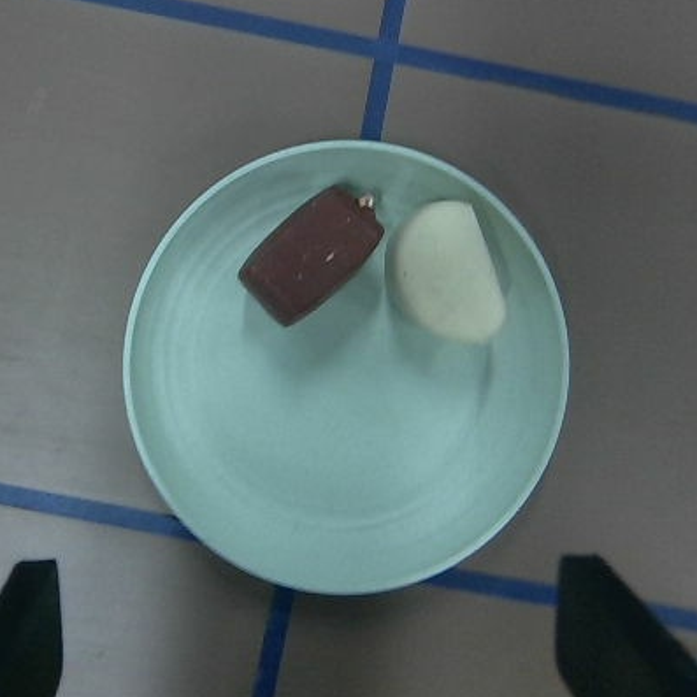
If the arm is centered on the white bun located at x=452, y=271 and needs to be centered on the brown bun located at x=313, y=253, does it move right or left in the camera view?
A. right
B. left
B. left
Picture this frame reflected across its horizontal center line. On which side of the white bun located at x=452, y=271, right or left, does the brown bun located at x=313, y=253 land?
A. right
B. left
B. left
